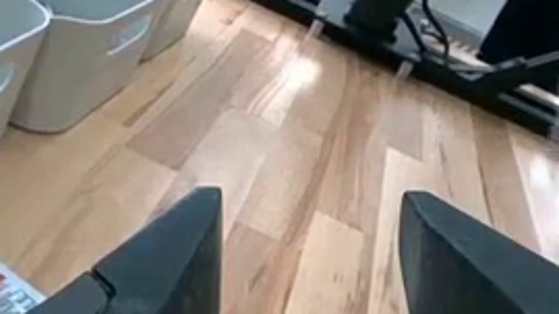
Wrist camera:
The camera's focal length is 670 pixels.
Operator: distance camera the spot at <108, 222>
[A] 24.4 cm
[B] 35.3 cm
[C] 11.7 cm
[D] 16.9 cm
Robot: B
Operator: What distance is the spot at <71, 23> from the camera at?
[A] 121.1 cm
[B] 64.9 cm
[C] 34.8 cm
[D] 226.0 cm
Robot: C
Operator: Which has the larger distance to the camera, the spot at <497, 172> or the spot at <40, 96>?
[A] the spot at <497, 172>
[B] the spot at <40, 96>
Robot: A
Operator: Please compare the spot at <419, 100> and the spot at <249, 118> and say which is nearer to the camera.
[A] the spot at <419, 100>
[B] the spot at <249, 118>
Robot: B
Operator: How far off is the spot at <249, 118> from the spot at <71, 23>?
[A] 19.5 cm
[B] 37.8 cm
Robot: A
